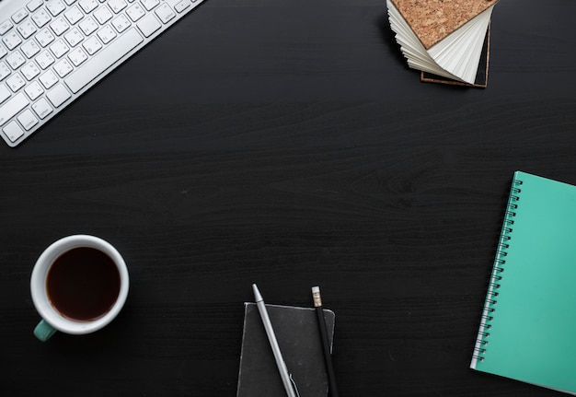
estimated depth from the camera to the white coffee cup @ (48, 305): 32 in
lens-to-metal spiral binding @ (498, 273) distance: 34 in
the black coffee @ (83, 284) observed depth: 32 in
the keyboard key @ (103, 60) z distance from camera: 33 in
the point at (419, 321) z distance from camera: 34 in
